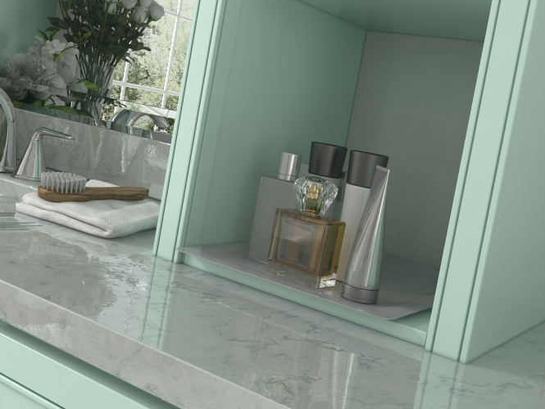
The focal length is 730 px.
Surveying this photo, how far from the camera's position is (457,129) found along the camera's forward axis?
4.23 ft

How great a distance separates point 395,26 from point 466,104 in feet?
0.62

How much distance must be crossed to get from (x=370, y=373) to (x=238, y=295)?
0.26m

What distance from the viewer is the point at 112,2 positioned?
1.78 meters

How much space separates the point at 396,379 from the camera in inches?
29.1

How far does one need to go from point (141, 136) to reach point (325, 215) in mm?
726

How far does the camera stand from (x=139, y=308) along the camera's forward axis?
83 cm

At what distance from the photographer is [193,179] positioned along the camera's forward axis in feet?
3.51

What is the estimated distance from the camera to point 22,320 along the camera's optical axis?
0.82 metres

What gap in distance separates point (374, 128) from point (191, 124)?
447mm

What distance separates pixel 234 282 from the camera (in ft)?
3.38

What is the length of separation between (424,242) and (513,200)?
1.55 ft

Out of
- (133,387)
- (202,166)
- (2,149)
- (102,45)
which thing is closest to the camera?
(133,387)

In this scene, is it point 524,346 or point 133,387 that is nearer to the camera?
point 133,387

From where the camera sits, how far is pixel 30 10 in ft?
6.44

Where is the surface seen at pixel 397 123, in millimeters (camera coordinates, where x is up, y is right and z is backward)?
(153, 236, -1355)

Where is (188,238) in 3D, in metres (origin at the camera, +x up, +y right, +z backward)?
(-0.05, -0.12, -1.09)

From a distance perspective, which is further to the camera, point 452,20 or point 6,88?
point 6,88

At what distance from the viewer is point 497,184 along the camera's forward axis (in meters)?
0.81

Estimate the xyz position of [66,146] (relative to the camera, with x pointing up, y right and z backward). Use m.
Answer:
(0.15, -0.52, -1.85)

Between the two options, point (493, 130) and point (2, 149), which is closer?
point (493, 130)

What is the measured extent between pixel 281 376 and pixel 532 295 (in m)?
0.50

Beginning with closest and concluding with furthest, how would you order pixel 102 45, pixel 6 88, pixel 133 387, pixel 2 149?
pixel 133 387, pixel 2 149, pixel 102 45, pixel 6 88
